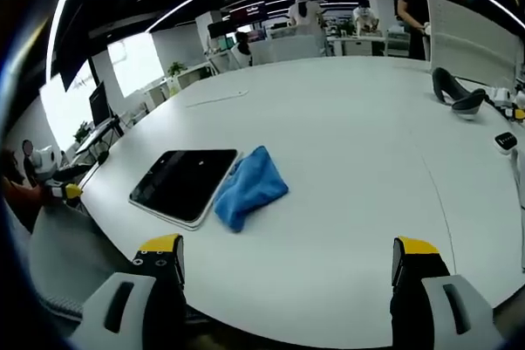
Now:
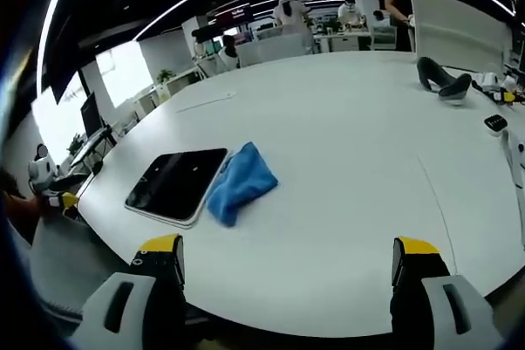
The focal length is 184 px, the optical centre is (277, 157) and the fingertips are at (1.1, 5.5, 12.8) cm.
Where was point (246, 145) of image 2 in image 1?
[257, 148]
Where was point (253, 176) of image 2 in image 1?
[263, 182]
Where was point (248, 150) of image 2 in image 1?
[260, 154]
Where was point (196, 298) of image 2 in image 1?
[198, 302]
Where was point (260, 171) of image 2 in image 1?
[270, 177]
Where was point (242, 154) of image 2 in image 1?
[253, 157]
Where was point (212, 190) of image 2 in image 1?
[220, 193]
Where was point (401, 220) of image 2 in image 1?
[406, 227]
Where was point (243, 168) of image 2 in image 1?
[254, 173]
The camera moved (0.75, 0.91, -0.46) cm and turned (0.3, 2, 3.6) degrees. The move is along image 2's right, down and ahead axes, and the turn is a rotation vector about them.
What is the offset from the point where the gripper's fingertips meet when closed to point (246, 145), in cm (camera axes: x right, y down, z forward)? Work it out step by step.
Match in image 1: (257, 148)
Lens distortion: small
With the camera's turn undone = (257, 148) rotated by (-0.3, -2, -3.6) degrees = (250, 150)
Shift in y = 150 - 145 = 5 px, too small to triangulate
Depth ≈ 28.5 cm
Right of the camera = (x - centre x) × depth / focal length = (246 - 277) × 28.5 / 184 = -4.8 cm
Down from the camera = (y - centre y) × depth / focal length = (145 - 157) × 28.5 / 184 = -1.9 cm
Offset = (right, down, depth) - fingertips = (-4.8, -1.9, 28.5) - (1.1, 5.5, 12.8) = (-5.9, -7.4, 15.7) cm
Would closing now pinch that exact spot? no
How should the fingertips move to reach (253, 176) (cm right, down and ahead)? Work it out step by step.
Match in image 1: (263, 182)
Lens distortion: small
With the camera's turn undone = (263, 182) rotated by (-0.3, -2, -3.6) degrees = (258, 184)
Shift in y = 184 - 176 = 8 px, too small to triangulate
Depth ≈ 24.4 cm
Right of the camera = (x - centre x) × depth / focal length = (253 - 277) × 24.4 / 184 = -3.2 cm
Down from the camera = (y - centre y) × depth / focal length = (176 - 157) × 24.4 / 184 = 2.5 cm
Offset = (right, down, depth) - fingertips = (-3.2, 2.5, 24.4) - (1.1, 5.5, 12.8) = (-4.3, -3.0, 11.6) cm
Would closing now pinch that exact spot? no
